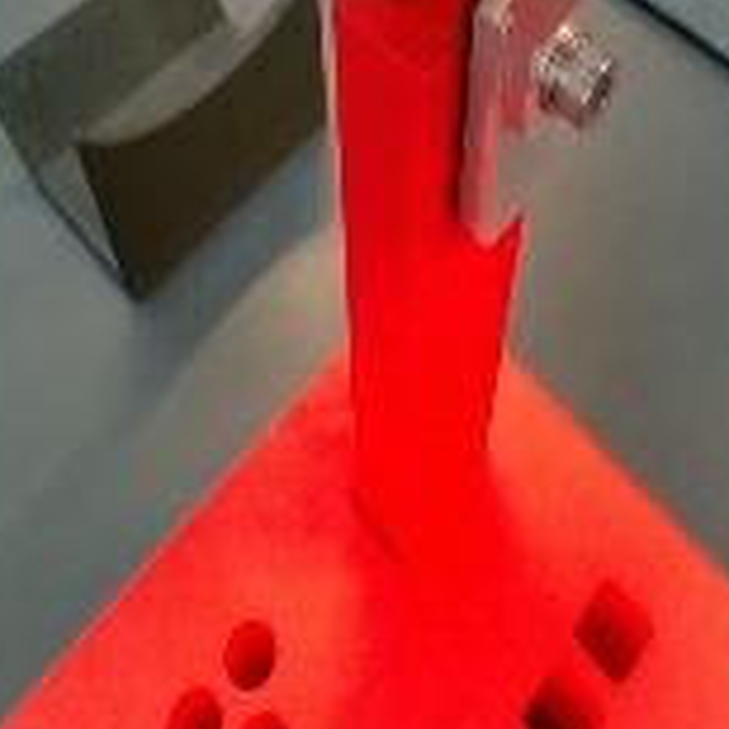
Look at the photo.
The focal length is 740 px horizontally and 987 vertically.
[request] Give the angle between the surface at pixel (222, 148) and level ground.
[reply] 90°
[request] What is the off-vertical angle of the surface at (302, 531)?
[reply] 90°
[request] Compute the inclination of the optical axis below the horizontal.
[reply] 59°
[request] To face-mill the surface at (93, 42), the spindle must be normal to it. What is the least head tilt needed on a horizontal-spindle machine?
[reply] 35°
